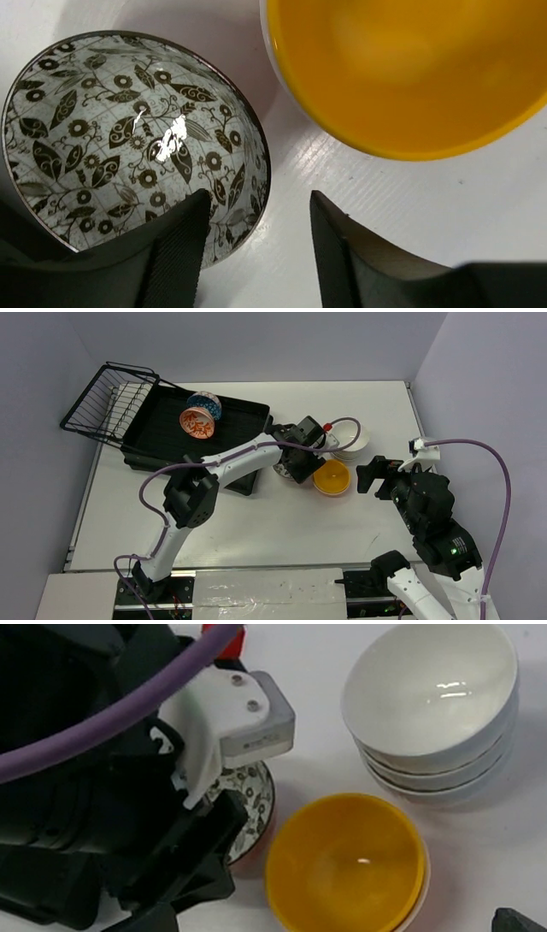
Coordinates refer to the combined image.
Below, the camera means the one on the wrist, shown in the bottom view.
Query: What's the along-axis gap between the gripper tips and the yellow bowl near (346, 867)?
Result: It's 177 millimeters.
